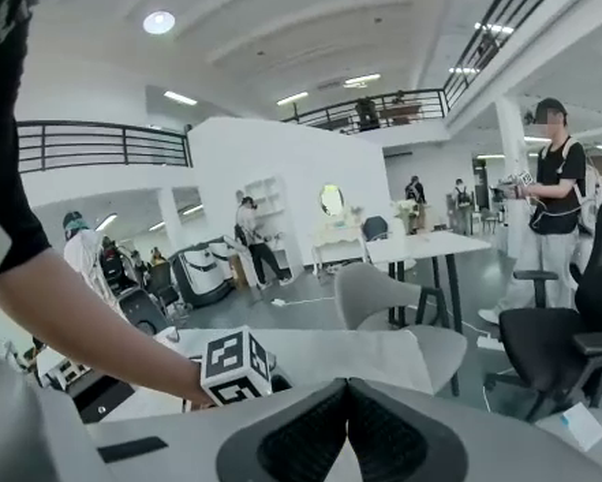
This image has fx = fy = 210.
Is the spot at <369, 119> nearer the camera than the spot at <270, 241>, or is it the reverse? The spot at <270, 241> sits closer.
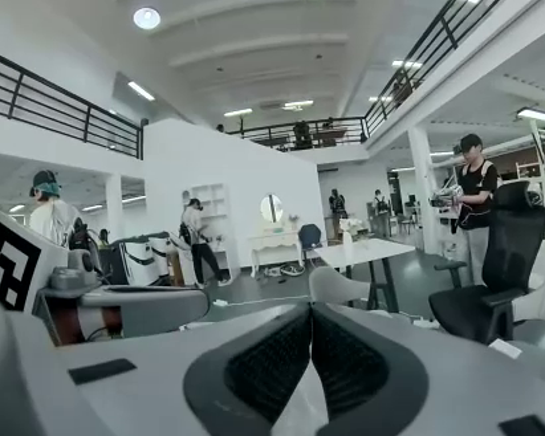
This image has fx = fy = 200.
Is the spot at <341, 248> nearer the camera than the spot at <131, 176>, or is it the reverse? The spot at <341, 248> sits closer.
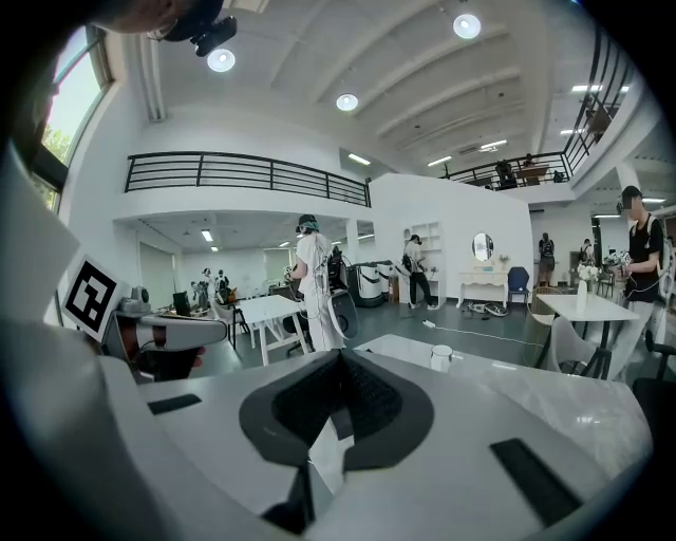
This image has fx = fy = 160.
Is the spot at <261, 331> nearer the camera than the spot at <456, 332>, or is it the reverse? The spot at <261, 331> sits closer.
